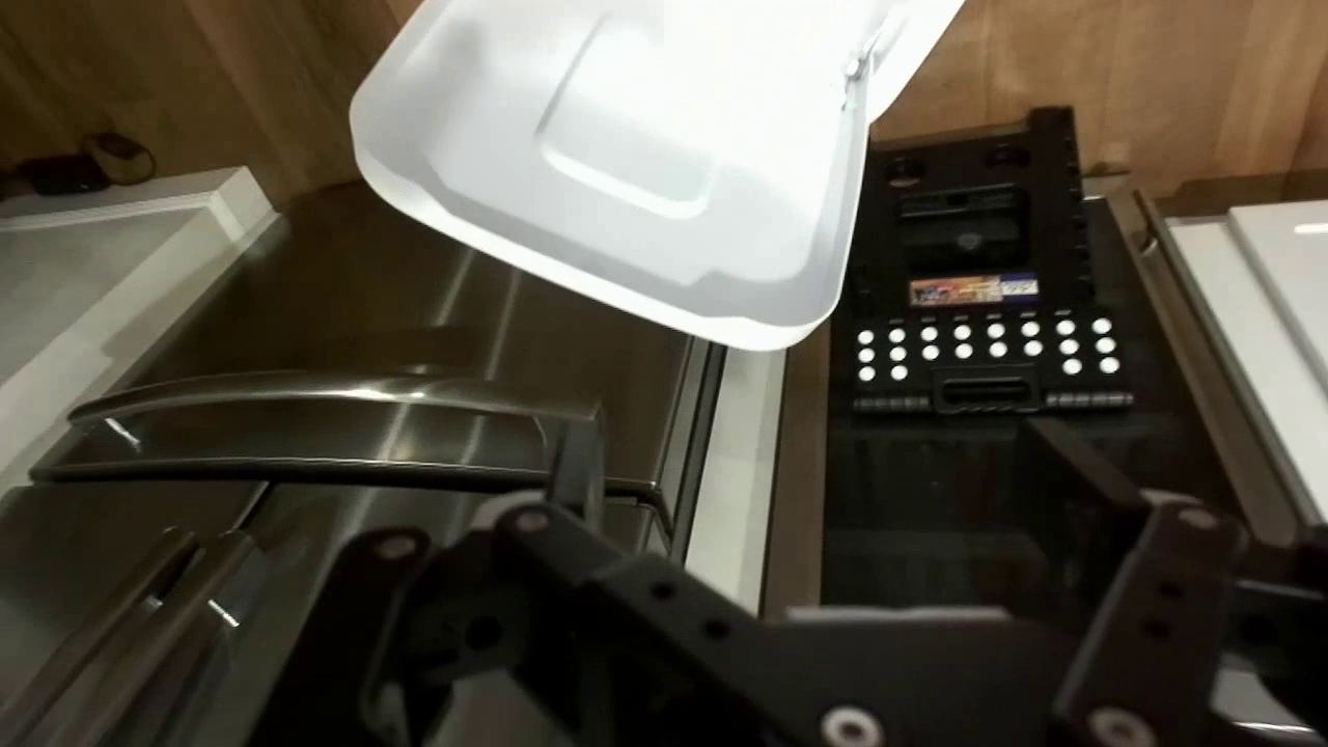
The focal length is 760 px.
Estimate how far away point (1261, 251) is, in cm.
96.0
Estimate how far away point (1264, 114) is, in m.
1.033
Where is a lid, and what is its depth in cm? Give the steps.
Location: (634, 198)
Endpoints: (363, 175), (861, 175)
Size in pixels = 861 - 363 = 498 px
Actual size ≈ 28.3 cm
Distance from the camera = focal length * actual size / size in pixels = 760 * 28.3 / 498 = 43.2 cm
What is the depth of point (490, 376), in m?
0.890
